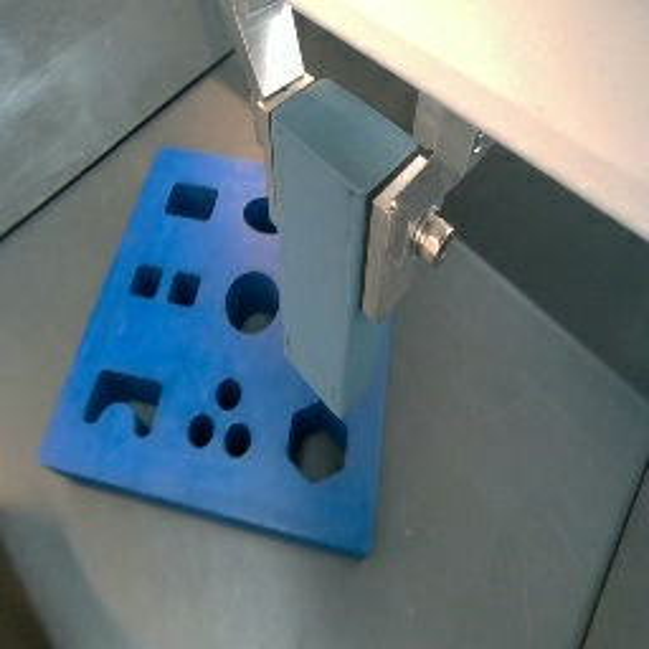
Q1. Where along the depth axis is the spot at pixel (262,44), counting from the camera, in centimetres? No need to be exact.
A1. The camera is 12 cm from the spot at pixel (262,44).

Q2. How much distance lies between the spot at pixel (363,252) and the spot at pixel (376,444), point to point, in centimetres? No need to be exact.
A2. About 17 cm apart.

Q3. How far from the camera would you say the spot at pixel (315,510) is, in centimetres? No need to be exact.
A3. 25 cm or so.

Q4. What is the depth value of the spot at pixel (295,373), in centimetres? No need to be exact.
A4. It's about 29 cm away.

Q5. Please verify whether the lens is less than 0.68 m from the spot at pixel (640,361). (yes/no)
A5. yes

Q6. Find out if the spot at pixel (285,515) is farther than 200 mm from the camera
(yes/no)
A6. yes

